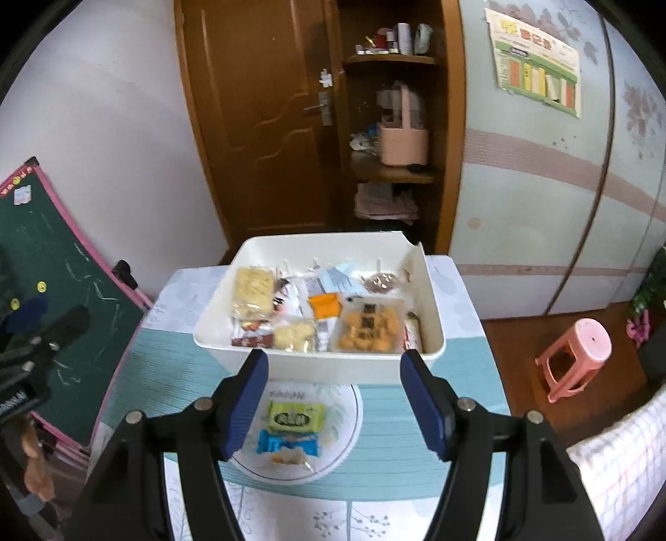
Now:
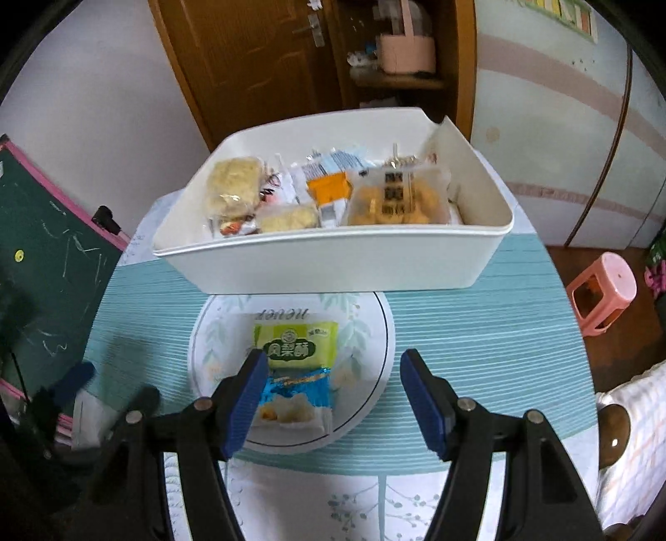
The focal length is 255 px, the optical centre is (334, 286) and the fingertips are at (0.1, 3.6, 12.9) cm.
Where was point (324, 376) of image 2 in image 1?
[315, 438]
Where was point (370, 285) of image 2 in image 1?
[348, 381]
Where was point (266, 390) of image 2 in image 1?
[277, 442]
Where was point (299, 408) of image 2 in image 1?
[298, 456]
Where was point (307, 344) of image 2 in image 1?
[304, 417]
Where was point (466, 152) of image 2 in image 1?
[427, 283]
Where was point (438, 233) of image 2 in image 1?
[392, 359]
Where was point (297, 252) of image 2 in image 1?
[300, 362]
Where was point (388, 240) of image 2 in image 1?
[360, 362]
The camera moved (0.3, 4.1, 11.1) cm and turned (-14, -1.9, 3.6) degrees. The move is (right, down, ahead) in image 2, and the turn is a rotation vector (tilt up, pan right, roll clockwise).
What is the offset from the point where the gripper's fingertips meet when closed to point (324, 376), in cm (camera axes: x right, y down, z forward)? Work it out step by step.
In image 1: (315, 438)
Lens distortion: too large to triangulate
Estimated depth: about 18.0 cm
Right of the camera: about -0.7 cm
Down from the camera: about 6.7 cm
From the fingertips = (right, down, depth) - fingertips = (-0.7, 6.7, 18.0) - (0.1, 3.6, 12.9) = (-0.8, 3.1, 5.1) cm
Would the fingertips close on that exact spot? no
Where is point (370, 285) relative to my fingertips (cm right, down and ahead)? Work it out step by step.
In image 1: (348, 381)
Lens distortion: too large to triangulate
Estimated depth: about 21.5 cm
Right of the camera = (x - centre x) * depth / focal length = (370 - 334) * 21.5 / 255 = 3.0 cm
Down from the camera = (y - centre y) * depth / focal length = (285 - 286) * 21.5 / 255 = -0.1 cm
From the fingertips = (right, down, depth) - fingertips = (3.0, -0.1, 21.5) - (0.1, 3.6, 12.9) = (2.9, -3.7, 8.6) cm
Would the fingertips close on that exact spot? no
